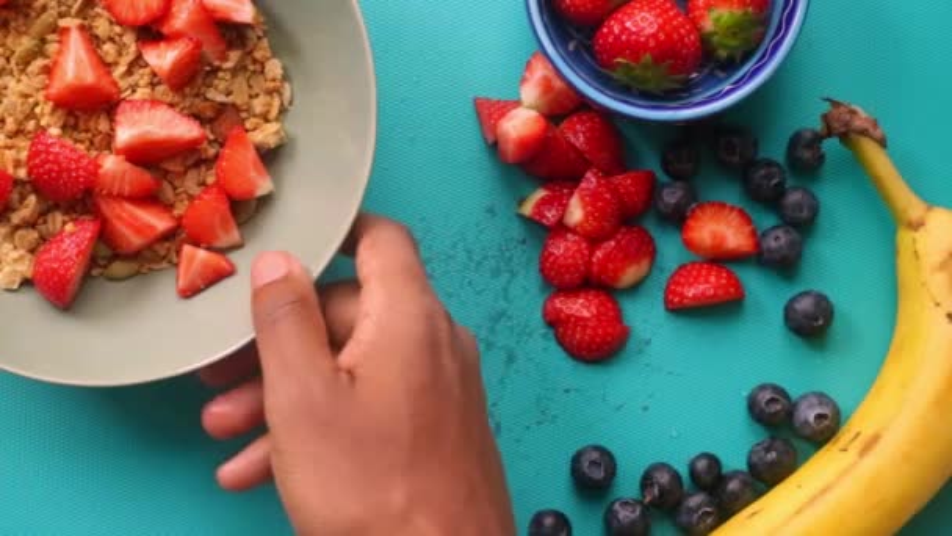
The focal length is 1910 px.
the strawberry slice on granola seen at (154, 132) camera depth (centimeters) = 66.9
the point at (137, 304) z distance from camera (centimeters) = 68.9
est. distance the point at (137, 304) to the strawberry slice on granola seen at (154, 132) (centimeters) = 6.5
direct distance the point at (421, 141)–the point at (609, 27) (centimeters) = 8.9
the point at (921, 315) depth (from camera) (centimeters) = 72.2
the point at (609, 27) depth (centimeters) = 71.9
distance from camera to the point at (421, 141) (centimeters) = 75.2
